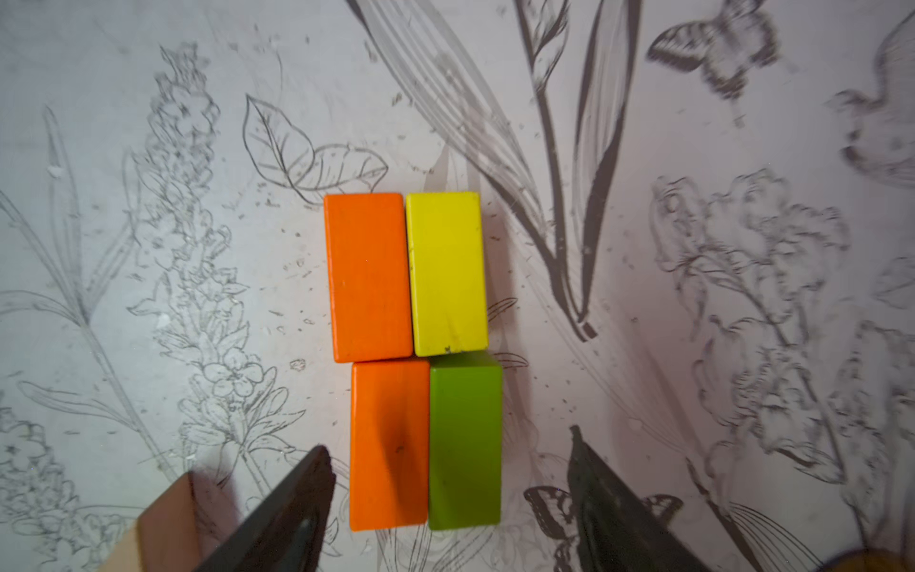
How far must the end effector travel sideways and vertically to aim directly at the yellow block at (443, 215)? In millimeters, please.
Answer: left by 4, up by 53
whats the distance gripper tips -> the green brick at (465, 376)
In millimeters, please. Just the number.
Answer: 36
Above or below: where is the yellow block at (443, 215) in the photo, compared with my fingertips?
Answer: above
